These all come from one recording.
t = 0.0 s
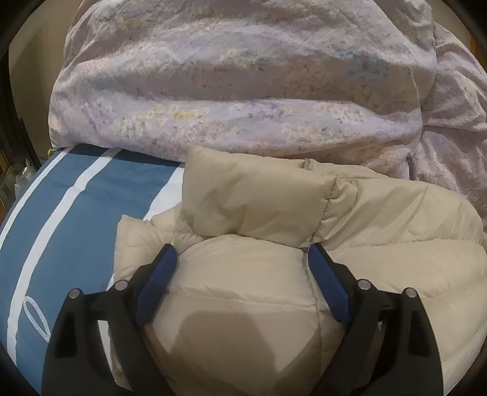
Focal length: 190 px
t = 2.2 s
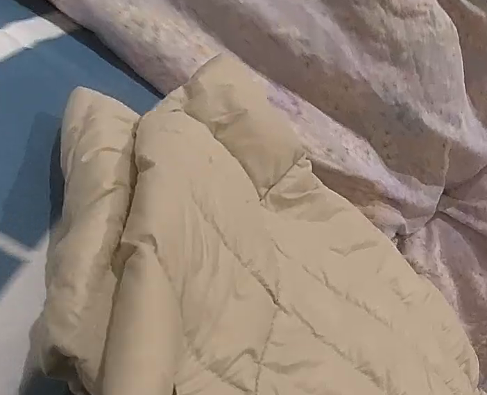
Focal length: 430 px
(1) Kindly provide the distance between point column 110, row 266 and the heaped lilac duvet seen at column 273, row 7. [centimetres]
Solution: ~30.4 centimetres
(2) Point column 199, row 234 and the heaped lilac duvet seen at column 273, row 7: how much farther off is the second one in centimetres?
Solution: ~19.3 centimetres
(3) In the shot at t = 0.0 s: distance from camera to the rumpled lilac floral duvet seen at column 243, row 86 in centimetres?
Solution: ~15.3 centimetres
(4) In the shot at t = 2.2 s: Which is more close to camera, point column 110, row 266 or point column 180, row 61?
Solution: Point column 110, row 266
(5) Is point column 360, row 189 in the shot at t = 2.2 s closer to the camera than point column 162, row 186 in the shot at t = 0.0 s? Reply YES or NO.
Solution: NO
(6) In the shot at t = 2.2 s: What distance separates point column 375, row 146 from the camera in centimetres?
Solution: ~41.6 centimetres
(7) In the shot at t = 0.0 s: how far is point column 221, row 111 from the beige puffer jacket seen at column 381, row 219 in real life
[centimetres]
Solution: ~16.8 centimetres
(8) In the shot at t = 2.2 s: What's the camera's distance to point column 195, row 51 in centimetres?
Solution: ~35.1 centimetres
